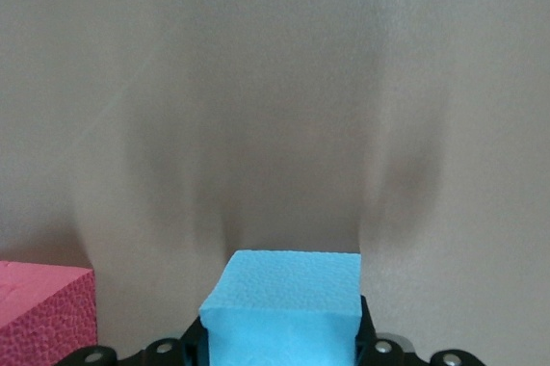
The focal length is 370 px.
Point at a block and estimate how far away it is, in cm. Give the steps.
Pixel: (281, 313)
Opposite edges: (209, 332), (356, 332)
Size in pixels = 356 − 209 = 147 px
True size ≈ 5.0 cm
Distance = focal length × true size ÷ size in pixels = 370 × 5.0 ÷ 147 = 12.6 cm
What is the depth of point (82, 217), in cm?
18.4
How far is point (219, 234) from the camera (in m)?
0.18
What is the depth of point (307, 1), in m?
0.16
